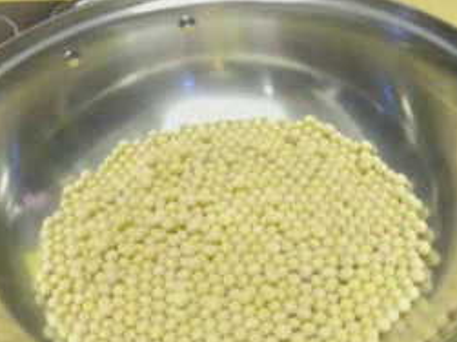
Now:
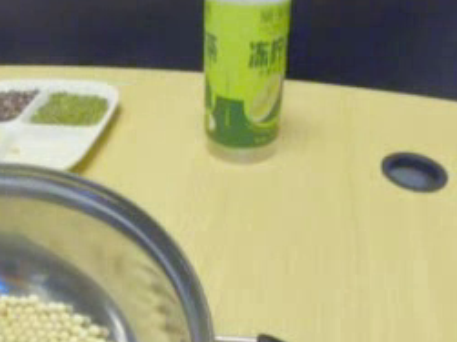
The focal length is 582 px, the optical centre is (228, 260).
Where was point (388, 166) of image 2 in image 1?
out of view
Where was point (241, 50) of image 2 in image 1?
out of view
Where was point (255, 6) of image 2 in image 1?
out of view
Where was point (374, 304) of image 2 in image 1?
out of view
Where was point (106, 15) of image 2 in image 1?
out of view
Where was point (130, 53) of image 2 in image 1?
out of view
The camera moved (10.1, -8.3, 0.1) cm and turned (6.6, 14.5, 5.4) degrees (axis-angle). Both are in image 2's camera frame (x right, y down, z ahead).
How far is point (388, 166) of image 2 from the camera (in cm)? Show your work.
In image 1: out of view, so can't triangulate
Depth by eye ≈ 47.4 cm
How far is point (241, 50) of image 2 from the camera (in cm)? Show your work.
In image 1: out of view, so can't triangulate
Depth by eye ≈ 39.3 cm
